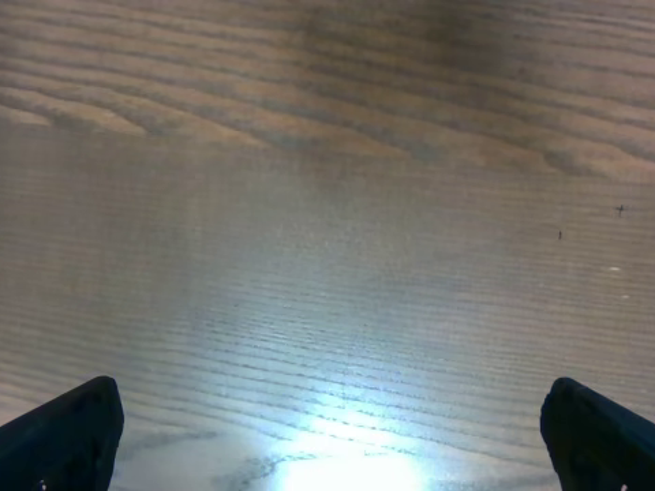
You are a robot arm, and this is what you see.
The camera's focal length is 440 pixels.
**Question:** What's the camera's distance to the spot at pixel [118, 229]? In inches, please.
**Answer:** 11

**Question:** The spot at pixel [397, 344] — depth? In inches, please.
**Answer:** 11

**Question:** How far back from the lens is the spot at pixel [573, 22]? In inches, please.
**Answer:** 10

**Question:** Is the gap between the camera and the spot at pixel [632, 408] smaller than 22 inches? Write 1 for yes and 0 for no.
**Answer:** 1

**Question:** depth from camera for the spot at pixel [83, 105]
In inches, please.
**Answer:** 11

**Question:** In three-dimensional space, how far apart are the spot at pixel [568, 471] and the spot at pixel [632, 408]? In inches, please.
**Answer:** 9

